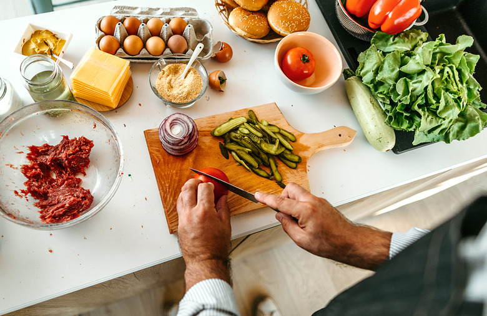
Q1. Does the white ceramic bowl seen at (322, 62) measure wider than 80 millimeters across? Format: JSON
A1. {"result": true}

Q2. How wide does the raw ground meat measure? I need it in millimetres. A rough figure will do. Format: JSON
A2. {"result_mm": 117}

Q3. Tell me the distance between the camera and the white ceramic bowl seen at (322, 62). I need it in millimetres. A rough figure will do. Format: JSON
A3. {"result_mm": 868}

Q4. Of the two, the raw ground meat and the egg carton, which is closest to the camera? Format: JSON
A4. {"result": "raw ground meat"}

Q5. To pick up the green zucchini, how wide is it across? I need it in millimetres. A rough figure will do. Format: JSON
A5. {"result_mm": 54}

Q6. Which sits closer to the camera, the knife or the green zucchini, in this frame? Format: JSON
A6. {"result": "knife"}

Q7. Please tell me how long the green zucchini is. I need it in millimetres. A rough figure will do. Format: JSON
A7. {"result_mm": 184}

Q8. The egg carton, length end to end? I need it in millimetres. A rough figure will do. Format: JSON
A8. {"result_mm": 236}

